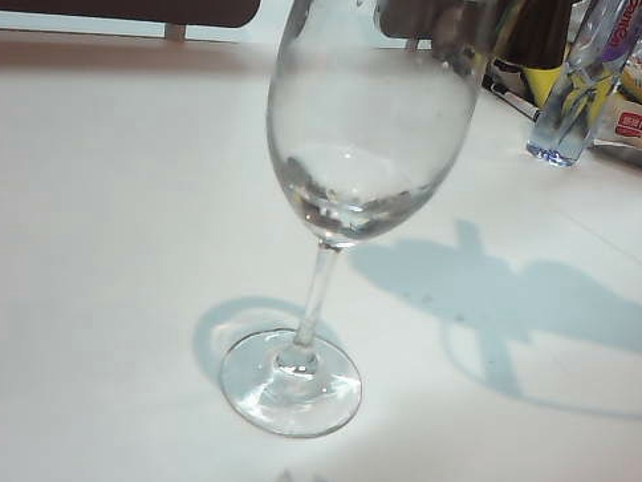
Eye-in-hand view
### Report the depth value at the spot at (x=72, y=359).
11.6 inches or so.

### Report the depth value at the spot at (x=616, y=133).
29.6 inches, roughly.

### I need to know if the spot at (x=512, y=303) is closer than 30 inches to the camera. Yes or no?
yes

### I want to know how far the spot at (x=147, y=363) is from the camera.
Its depth is about 12.0 inches.

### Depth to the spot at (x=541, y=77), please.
Roughly 32.3 inches from the viewpoint.

